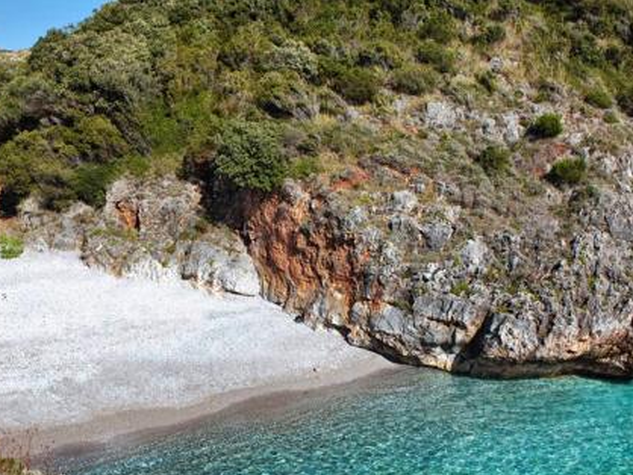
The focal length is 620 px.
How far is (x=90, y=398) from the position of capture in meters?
16.9

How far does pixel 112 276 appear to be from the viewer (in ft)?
75.5

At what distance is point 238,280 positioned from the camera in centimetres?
2275

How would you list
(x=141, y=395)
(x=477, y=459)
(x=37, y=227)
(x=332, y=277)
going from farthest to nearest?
(x=37, y=227), (x=332, y=277), (x=141, y=395), (x=477, y=459)

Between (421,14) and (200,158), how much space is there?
46.3ft

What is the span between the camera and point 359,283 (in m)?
21.3

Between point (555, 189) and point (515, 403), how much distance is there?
373 inches

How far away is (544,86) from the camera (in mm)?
27575

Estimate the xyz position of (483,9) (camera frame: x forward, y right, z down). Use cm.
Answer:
(3237, 870, -1179)

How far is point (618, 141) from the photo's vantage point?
80.0ft

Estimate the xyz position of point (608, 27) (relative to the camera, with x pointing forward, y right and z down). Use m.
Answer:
(30.62, 14.57, -10.49)

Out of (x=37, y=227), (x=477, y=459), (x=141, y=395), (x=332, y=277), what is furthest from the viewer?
(x=37, y=227)

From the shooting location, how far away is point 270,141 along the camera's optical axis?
77.6 feet

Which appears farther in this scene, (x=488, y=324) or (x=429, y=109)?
(x=429, y=109)

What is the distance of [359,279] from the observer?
21312 millimetres

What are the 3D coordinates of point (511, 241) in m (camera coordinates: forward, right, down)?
(21.00, 6.71, 0.13)

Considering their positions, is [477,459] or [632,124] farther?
[632,124]

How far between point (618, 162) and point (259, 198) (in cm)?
1390

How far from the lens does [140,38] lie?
3186 cm

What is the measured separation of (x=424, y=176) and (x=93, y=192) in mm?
13314

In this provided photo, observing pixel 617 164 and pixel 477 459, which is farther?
pixel 617 164

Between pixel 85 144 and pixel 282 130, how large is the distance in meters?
8.96

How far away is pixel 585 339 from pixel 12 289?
61.2ft
